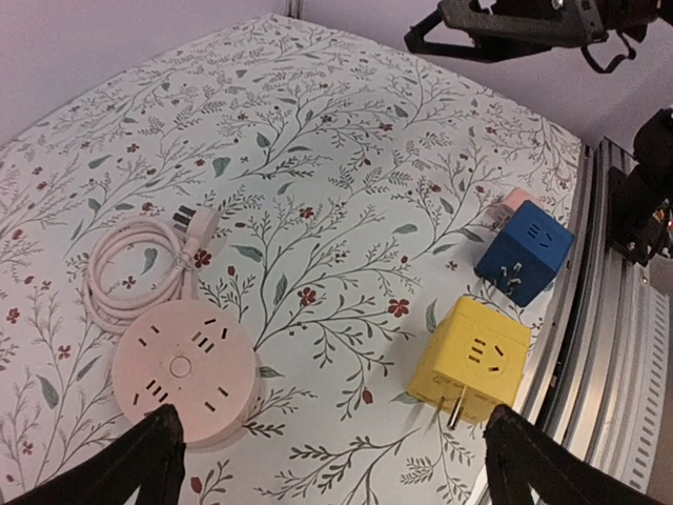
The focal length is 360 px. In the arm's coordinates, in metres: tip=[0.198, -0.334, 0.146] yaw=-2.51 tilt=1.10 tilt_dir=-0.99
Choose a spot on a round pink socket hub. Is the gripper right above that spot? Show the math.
Round pink socket hub: at (185, 355)
Spot straight below the gripper: (311, 461)
Gap right in the image: about -0.086 m
Gap up in the image: about 0.059 m
Image right, in the arm's axes = (cos(yaw), sin(yaw)) = (cos(-2.51), sin(-2.51)) = (-0.807, -0.590)
Image up, in the arm's axes = (-sin(yaw), cos(yaw)) = (0.590, -0.807)
Move = gap right * image right + gap up * image up = -0.086 * (-0.807, -0.590) + 0.059 * (0.590, -0.807) = (0.104, 0.003) m
Target = tip + move = (0.198, -0.334) + (0.104, 0.003) = (0.302, -0.331) m
Distance to move = sqrt(0.104^2 + 0.003^2) = 0.104 m
Lined up (within 0.02 m)? 0.104 >= 0.02, so no
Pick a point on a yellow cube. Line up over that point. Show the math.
Yellow cube: at (477, 347)
Spot straight below the gripper: (311, 461)
Gap right in the image: about 0.097 m
Gap up in the image: about 0.059 m
Image right, in the arm's axes = (cos(yaw), sin(yaw)) = (cos(-2.51), sin(-2.51)) = (-0.807, -0.590)
Image up, in the arm's axes = (-sin(yaw), cos(yaw)) = (0.590, -0.807)
Move = gap right * image right + gap up * image up = 0.097 * (-0.807, -0.590) + 0.059 * (0.590, -0.807) = (-0.043, -0.105) m
Target = tip + move = (0.198, -0.334) + (-0.043, -0.105) = (0.155, -0.439) m
Distance to move = sqrt((-0.043)^2 + (-0.105)^2) = 0.113 m
Lined up already (within 0.02 m)? 0.113 >= 0.02, so no
